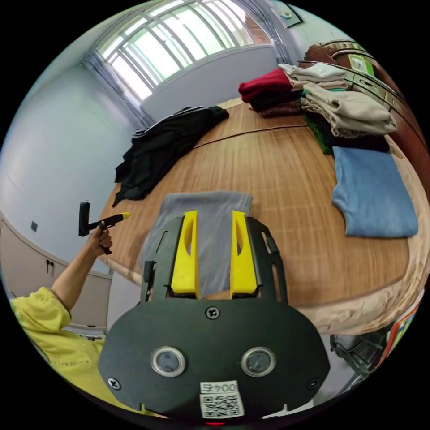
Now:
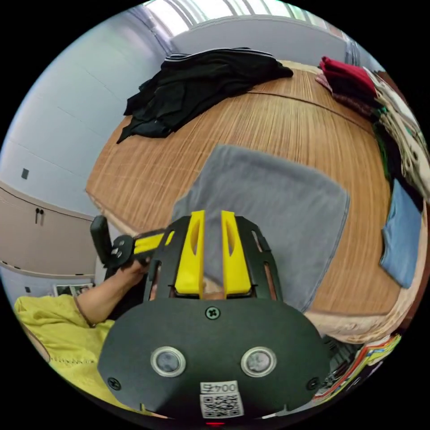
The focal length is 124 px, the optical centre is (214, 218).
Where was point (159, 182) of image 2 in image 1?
[140, 233]
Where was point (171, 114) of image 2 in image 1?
[145, 181]
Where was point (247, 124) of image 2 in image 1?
[191, 175]
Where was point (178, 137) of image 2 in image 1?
[151, 197]
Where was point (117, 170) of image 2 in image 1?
[114, 228]
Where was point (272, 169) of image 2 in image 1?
[203, 204]
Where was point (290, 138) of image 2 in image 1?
[220, 173]
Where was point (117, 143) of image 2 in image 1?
[112, 207]
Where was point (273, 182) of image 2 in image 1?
[204, 213]
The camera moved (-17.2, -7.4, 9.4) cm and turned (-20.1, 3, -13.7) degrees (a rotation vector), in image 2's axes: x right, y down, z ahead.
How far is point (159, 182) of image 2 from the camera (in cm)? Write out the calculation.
Same point in image 1: (140, 233)
Lens distortion: too large to triangulate
Estimated depth ≈ 40.3 cm
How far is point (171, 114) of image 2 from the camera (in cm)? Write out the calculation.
Same point in image 1: (145, 181)
Lens distortion: too large to triangulate
Estimated depth ≈ 43.2 cm
